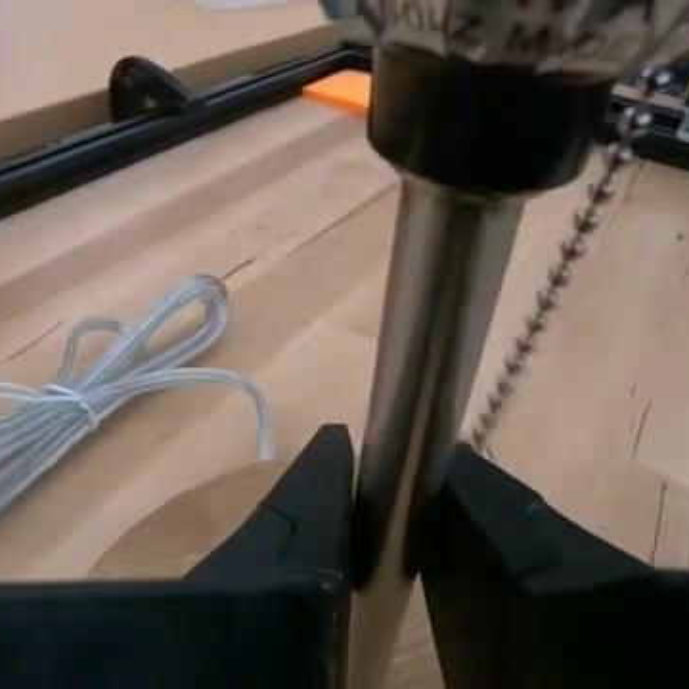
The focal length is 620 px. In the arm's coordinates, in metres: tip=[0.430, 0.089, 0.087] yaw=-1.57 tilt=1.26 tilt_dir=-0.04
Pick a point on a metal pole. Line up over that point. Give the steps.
Metal pole: pixel (399, 441)
Going straight down, the gripper lands: below the picture
Error right in the picture: about -0.005 m
Error up in the picture: about -0.025 m, after correcting for the viewing angle (in raw pixels, the point is above the landing spot)
Picture right, in the arm's axes = (cos(yaw), sin(yaw)) = (cos(-1.57), sin(-1.57)) = (0.001, -1.000)
Picture up, in the arm's axes = (-sin(yaw), cos(yaw)) = (1.000, 0.001)
Move = error right * picture right + error up * picture up = -0.005 * (0.001, -1.000) + (-0.025) * (1.000, 0.001) = (-0.025, 0.005) m
Target = tip + move = (0.430, 0.089) + (-0.025, 0.005) = (0.405, 0.094) m
Distance to move = sqrt((-0.025)^2 + 0.005^2) = 0.025 m
Already lined up (within 0.02 m)? 0.025 >= 0.02, so no
